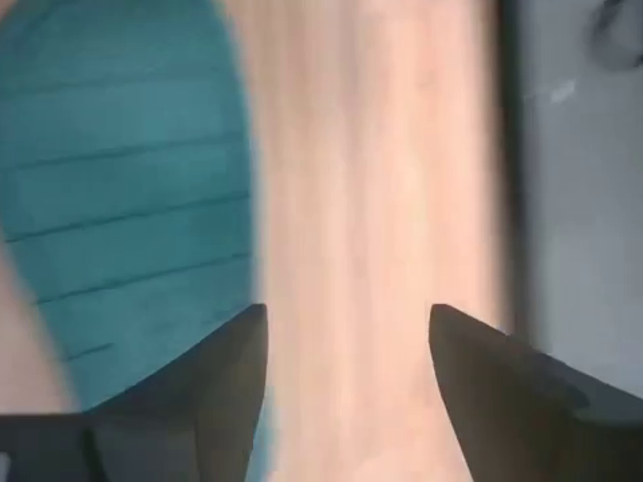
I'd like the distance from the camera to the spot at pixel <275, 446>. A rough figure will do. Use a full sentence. The camera sees the spot at pixel <275, 446> at a depth of 27 cm.
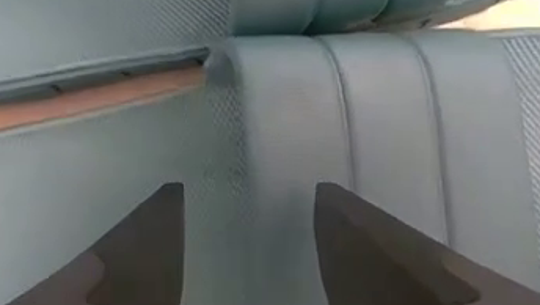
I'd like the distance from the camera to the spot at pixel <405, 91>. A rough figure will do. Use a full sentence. The camera sees the spot at pixel <405, 91> at a depth of 13 cm.
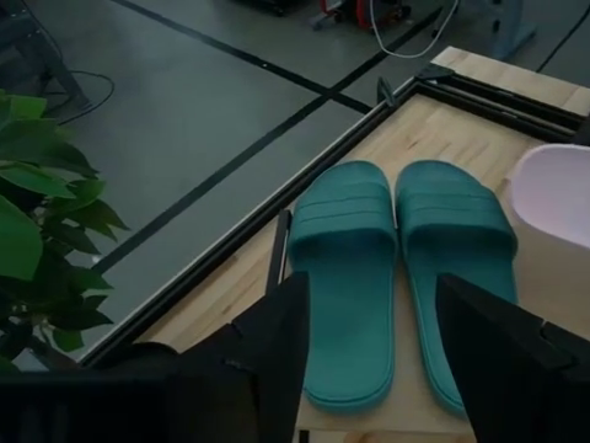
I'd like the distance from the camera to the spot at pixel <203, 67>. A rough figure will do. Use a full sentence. The camera sees the spot at pixel <203, 67> at a depth of 266 cm.
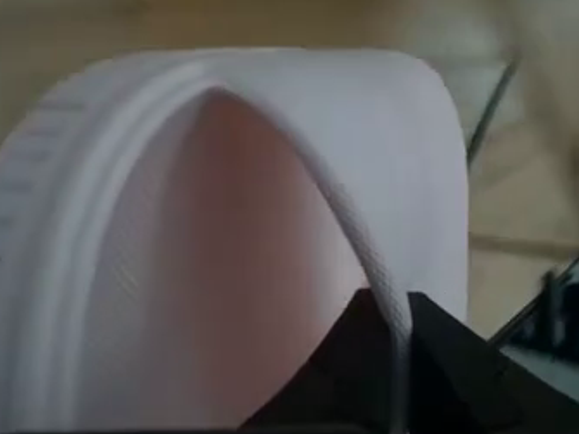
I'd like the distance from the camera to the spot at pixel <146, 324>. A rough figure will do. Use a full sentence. The camera sees the spot at pixel <146, 324> at a depth of 12 cm.
